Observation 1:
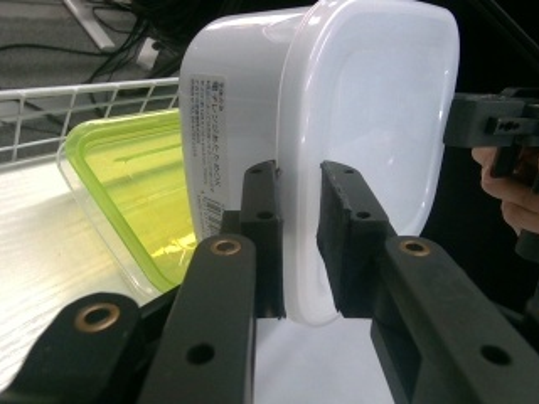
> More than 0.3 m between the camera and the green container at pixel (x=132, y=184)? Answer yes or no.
No
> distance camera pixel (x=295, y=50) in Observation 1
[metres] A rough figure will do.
0.11 m
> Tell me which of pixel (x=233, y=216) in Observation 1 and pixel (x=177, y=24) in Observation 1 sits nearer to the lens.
Pixel (x=233, y=216) in Observation 1
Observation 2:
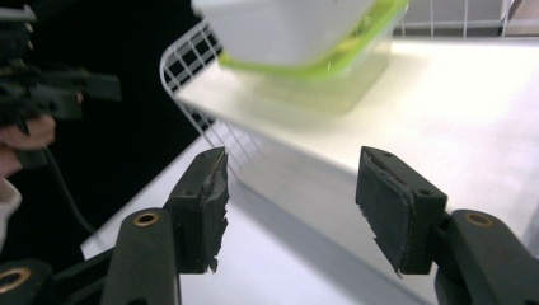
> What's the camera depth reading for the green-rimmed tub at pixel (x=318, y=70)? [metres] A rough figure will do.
0.19 m
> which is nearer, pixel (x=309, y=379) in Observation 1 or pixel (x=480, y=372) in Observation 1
Pixel (x=480, y=372) in Observation 1
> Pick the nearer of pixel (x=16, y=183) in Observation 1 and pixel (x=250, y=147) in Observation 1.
Pixel (x=250, y=147) in Observation 1
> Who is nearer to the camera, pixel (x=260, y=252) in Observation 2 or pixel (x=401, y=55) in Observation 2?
Pixel (x=401, y=55) in Observation 2
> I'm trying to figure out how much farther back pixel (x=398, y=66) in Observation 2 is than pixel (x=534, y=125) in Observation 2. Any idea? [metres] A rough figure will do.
0.08 m
